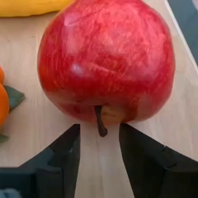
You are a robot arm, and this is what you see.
Prompt: Compute the x-y correction (tool frame, no approach) needed to point the gripper at the red apple at (x=106, y=58). Use cm. Roughly is fine.
Response: Move the gripper 0 cm to the right and 5 cm up.

